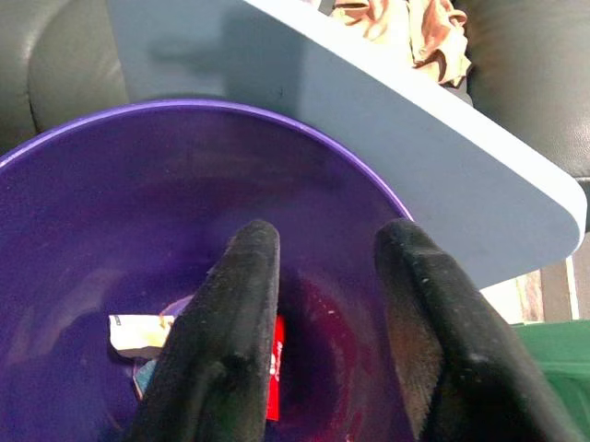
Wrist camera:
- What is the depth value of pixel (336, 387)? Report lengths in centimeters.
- 33.8 centimeters
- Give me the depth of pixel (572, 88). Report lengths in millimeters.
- 429 millimeters
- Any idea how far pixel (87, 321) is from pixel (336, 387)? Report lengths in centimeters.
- 23.6 centimeters
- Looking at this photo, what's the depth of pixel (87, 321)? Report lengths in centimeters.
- 34.2 centimeters
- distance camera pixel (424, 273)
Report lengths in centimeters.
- 7.0 centimeters
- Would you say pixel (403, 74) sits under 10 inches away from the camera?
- Yes
